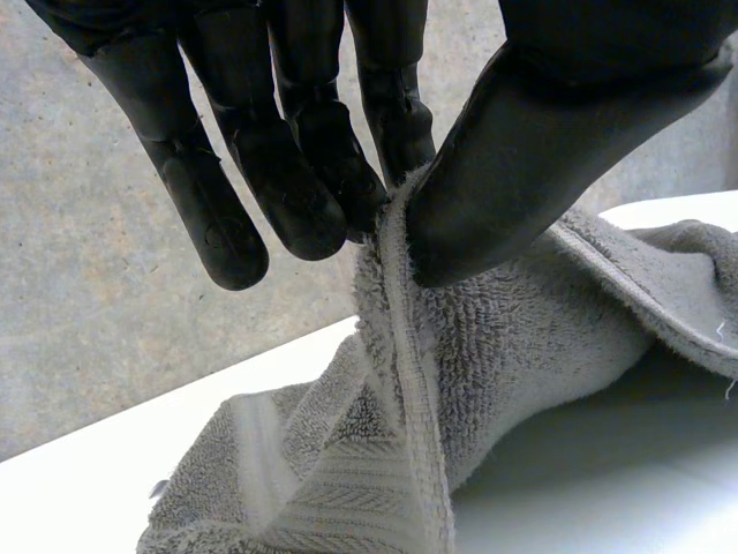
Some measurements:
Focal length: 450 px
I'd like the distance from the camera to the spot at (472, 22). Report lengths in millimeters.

759 mm.

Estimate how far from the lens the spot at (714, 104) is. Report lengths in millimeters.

1104 mm, roughly.

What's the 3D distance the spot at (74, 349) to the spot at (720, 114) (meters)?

1.442 m

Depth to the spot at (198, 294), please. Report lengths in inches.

Approximately 22.8 in.

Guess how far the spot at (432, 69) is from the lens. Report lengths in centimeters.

72.7 cm from the camera.

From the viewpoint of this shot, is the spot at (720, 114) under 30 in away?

no

